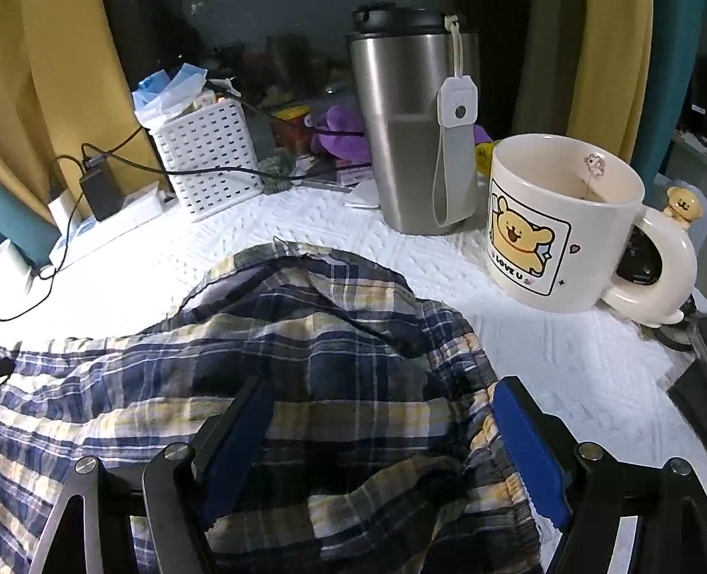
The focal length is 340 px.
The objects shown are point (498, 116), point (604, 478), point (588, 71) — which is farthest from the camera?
point (498, 116)

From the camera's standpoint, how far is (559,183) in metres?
0.208

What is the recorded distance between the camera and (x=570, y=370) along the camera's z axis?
0.522 ft

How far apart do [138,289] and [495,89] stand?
58.8 centimetres

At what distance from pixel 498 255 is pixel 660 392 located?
13.7 cm

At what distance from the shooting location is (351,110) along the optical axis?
31.5 cm

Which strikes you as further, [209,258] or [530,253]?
[209,258]

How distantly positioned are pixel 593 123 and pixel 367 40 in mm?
421

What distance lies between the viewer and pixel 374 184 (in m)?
0.319

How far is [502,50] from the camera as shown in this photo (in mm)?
421

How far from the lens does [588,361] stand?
0.160 m

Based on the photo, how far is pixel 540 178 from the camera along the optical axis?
206 millimetres

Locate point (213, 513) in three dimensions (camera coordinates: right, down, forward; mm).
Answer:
(-35, 53, 63)

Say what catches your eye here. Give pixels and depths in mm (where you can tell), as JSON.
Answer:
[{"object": "cream mug", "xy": [559, 222], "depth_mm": 150}, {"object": "lidded steel tumbler", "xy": [409, 133], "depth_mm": 202}, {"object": "white slotted basket", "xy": [209, 161], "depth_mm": 319}, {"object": "pants", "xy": [298, 355]}]

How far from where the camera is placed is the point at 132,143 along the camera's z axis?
351mm

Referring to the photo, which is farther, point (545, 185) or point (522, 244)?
point (545, 185)

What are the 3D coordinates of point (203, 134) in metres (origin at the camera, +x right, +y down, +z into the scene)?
(-0.155, -0.153, 0.299)

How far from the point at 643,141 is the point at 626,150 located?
0.099 metres
